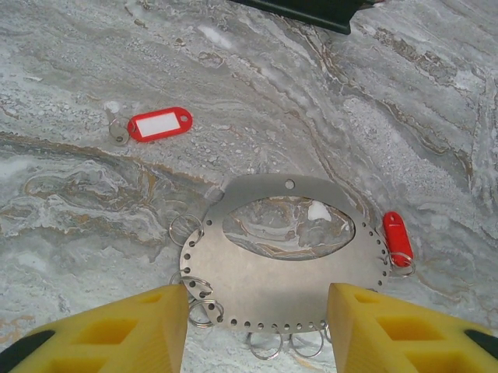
Relative to the gripper's fingertips, the keys located at (159, 124) is positioned 3 inches to the left, 1 inch up and 6 inches forward.
